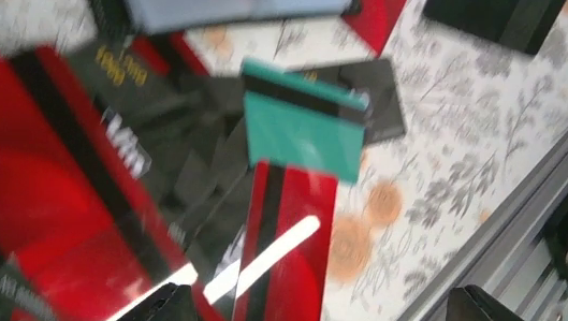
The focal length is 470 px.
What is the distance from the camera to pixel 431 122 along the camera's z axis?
0.317 metres

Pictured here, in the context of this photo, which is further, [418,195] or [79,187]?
[418,195]

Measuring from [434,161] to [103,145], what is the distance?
0.702 ft

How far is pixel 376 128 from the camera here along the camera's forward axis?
290 mm

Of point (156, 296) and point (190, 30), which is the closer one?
point (156, 296)

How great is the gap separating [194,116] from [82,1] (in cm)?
6.9

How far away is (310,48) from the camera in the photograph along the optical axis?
26.7 centimetres

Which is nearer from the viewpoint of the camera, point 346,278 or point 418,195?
point 346,278

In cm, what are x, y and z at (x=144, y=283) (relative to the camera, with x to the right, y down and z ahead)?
(-6.1, 5.4, 21.1)

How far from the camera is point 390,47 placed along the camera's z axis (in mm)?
301

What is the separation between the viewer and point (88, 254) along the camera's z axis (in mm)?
199

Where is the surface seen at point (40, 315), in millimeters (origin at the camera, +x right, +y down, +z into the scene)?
(-95, 60, 190)

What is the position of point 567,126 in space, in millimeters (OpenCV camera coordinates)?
(267, -32, 417)

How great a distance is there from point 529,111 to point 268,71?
0.257 metres

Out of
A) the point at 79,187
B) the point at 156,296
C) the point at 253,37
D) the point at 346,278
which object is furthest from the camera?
the point at 346,278

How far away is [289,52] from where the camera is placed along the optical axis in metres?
0.260

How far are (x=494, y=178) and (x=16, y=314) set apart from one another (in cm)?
31.7

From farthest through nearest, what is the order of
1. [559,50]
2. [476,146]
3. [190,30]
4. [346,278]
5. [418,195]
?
[559,50], [476,146], [418,195], [346,278], [190,30]

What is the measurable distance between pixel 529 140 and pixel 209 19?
11.66 inches

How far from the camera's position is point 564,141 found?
0.412 meters

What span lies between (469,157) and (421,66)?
80mm

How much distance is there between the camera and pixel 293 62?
0.261 meters

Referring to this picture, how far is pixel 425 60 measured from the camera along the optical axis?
0.319 meters
